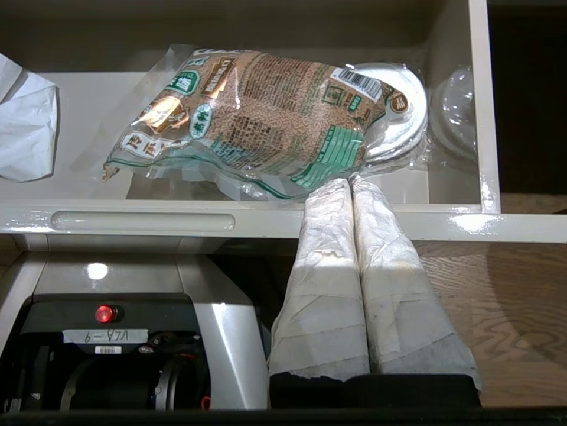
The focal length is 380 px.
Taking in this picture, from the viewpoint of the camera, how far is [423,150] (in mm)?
320

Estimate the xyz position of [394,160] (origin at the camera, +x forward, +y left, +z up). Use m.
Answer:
(0.312, -0.092, 0.044)

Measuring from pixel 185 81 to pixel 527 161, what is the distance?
77.6 cm

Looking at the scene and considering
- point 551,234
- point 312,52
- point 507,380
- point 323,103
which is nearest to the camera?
point 551,234

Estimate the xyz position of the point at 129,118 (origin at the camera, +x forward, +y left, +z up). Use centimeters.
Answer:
(28.5, 10.9, 6.8)

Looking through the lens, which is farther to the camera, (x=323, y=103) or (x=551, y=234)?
(x=323, y=103)

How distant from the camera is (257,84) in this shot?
0.28 m

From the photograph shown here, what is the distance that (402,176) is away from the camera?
0.32m

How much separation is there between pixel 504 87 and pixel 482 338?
554mm

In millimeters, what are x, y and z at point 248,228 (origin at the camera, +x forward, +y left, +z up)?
(189, 16, -7)

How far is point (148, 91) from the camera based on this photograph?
11.54 inches

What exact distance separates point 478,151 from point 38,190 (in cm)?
35.4

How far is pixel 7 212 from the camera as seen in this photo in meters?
0.20

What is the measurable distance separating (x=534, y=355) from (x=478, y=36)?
0.71 metres

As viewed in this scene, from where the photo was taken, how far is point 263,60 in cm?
28.3

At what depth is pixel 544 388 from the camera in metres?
0.70

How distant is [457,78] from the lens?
286 millimetres

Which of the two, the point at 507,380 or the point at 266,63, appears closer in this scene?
the point at 266,63

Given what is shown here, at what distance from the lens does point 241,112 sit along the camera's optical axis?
278 millimetres

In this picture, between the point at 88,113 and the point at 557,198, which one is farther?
the point at 557,198

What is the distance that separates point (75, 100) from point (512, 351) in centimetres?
82.4

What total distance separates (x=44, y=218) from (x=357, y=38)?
32.6 centimetres

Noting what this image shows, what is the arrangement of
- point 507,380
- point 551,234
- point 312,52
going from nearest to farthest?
point 551,234
point 312,52
point 507,380
